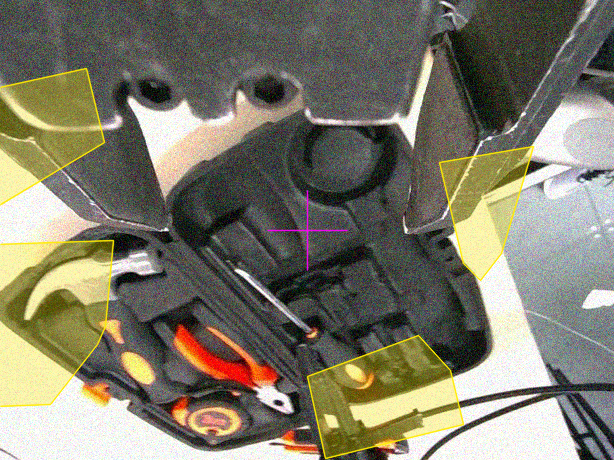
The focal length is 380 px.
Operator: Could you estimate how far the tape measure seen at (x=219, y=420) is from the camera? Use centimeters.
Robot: Roughly 32.6 centimeters.
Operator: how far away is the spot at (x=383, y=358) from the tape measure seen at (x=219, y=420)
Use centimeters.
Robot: Roughly 15.2 centimeters.
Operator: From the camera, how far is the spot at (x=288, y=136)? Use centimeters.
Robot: Roughly 18.5 centimeters.
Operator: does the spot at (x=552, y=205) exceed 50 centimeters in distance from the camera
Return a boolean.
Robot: True
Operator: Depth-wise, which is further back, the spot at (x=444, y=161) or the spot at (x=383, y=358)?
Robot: The spot at (x=383, y=358).
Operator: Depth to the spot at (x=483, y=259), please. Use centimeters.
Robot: Roughly 25.9 centimeters.
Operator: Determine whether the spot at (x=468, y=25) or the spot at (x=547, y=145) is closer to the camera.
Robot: The spot at (x=468, y=25).
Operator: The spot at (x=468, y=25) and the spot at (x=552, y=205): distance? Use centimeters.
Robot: Roughly 130.5 centimeters.
